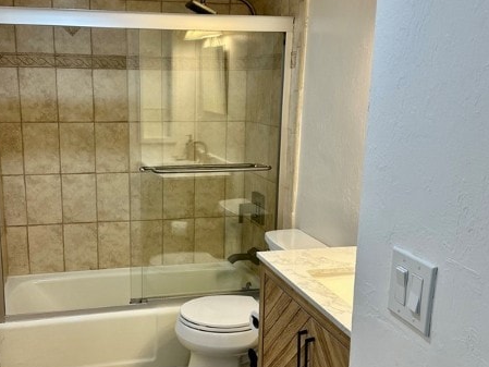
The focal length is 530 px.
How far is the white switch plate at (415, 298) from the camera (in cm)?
90.6
